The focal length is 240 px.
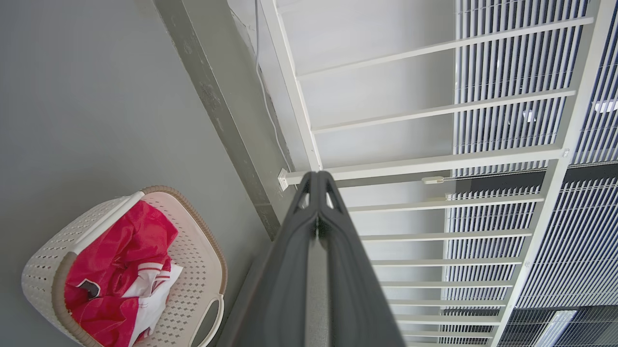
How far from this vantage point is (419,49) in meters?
0.615

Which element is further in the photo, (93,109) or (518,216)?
(518,216)

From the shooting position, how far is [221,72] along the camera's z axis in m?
0.652

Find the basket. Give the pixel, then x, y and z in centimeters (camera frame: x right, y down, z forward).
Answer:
[193, 250], at (-23.4, 17.4, 47.6)

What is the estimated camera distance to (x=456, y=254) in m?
1.066

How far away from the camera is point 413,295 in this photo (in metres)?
1.241

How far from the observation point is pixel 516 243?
973mm

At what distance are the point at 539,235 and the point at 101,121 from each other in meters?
1.377

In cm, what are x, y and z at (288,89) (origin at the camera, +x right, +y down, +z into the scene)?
(-6.0, -23.7, 73.5)

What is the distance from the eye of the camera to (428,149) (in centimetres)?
102.3

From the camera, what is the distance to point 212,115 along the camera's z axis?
68.3cm

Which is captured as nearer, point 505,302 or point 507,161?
point 507,161

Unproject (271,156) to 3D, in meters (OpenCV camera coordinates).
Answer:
(-0.140, -0.034, 0.892)

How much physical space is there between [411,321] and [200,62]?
1.561 m

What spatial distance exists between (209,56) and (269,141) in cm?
36.4

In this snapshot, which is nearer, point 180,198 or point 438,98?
point 180,198

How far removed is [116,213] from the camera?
0.298 m

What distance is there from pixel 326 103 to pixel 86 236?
86.6 centimetres
